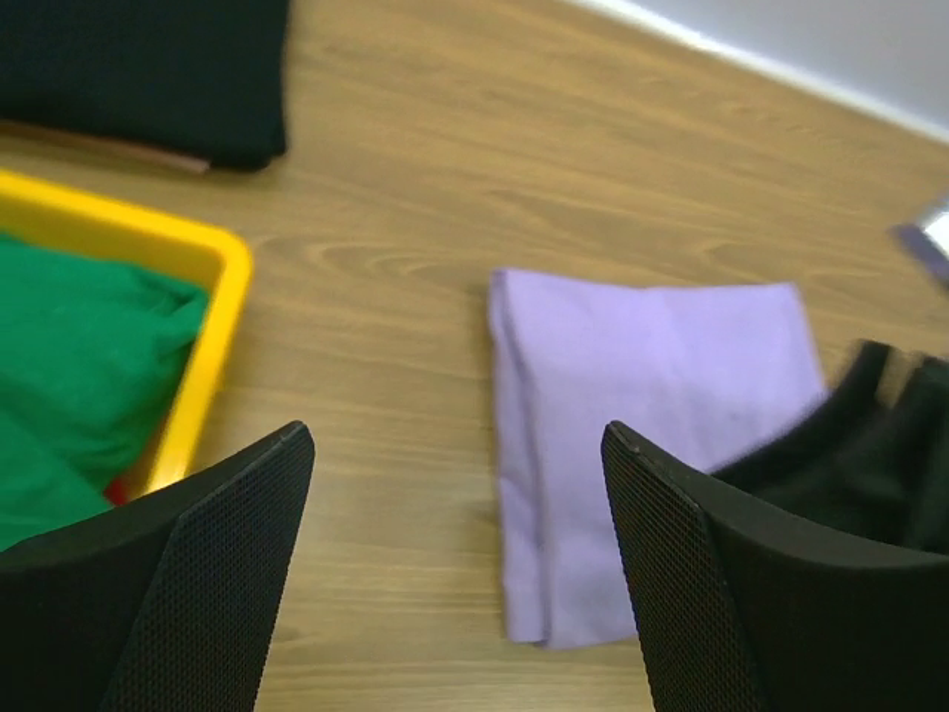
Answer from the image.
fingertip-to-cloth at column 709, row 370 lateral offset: Right: 171 mm.
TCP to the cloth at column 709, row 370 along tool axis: 179 mm.
